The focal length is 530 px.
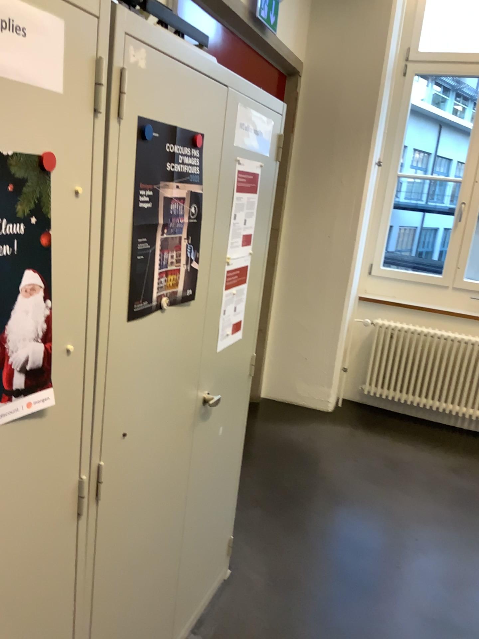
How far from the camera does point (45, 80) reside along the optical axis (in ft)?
2.61

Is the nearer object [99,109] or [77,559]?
[99,109]

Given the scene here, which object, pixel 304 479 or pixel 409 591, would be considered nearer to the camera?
pixel 409 591

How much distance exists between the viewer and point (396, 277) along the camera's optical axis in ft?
13.9

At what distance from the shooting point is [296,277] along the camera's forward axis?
397 centimetres

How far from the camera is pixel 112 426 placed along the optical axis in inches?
46.7

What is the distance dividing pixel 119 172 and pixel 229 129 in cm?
56

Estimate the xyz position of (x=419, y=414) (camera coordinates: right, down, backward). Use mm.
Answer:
(1381, 779, -4051)

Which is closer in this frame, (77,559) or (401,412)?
(77,559)

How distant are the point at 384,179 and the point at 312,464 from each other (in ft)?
7.23

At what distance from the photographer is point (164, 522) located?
1.58 m

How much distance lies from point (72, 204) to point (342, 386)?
3.67 meters

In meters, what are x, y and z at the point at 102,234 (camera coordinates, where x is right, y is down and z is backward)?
(-0.26, -0.15, -1.01)

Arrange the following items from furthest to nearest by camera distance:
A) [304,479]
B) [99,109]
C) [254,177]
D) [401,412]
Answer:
1. [401,412]
2. [304,479]
3. [254,177]
4. [99,109]

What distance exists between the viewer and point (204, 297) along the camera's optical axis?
5.02ft

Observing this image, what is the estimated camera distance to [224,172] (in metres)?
1.50

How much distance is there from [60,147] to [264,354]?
3363 mm

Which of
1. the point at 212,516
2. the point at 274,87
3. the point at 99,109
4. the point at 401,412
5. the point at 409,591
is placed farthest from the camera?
the point at 401,412

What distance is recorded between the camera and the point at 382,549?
252cm

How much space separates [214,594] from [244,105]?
1840mm

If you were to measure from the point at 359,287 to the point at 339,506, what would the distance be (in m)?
1.86

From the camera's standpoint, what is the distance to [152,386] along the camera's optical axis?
4.35ft

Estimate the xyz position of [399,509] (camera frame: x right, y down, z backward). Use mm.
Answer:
(869, 1063, -2865)
